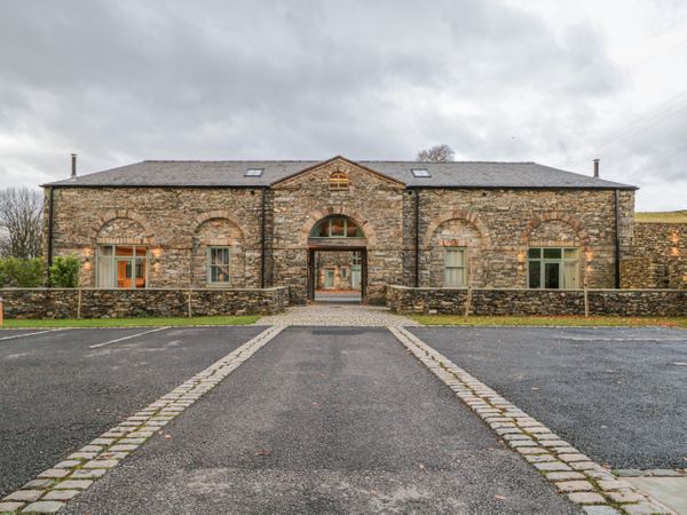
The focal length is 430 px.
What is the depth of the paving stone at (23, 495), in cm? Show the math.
Edges: (4, 497), (41, 494)
Actual span ≈ 23.8 cm
Apparent span = √((41 - 4)² + (497 - 494)²) = 37 px
Depth = focal length × actual span / apparent span = 430 × 23.8 / 37 = 276.6 cm
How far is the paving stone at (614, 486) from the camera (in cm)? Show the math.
Edges: (599, 485), (629, 485)
Actual span ≈ 19.7 cm
Apparent span = 629 - 599 = 30 px
Depth = focal length × actual span / apparent span = 430 × 19.7 / 30 = 282.4 cm
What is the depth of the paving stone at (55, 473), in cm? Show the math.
Edges: (40, 473), (68, 473)
Actual span ≈ 20.0 cm
Apparent span = 68 - 40 = 28 px
Depth = focal length × actual span / apparent span = 430 × 20.0 / 28 = 307.1 cm
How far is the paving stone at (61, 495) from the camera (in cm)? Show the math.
Edges: (44, 495), (78, 493)
Actual span ≈ 21.5 cm
Apparent span = √((78 - 44)² + (495 - 493)²) = 34 px
Depth = focal length × actual span / apparent span = 430 × 21.5 / 34 = 271.9 cm
